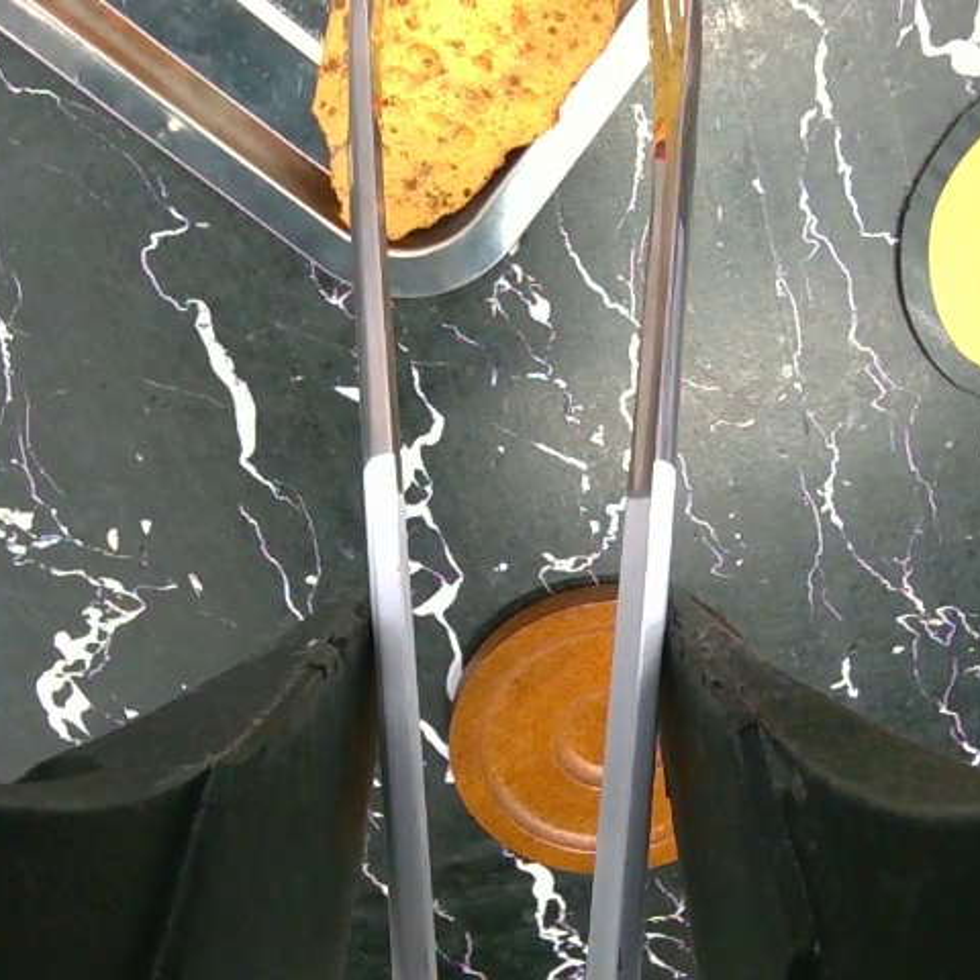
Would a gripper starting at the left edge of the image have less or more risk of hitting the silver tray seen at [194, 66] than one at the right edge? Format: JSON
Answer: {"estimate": "more"}
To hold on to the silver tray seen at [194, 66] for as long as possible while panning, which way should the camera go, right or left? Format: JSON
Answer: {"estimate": "left"}
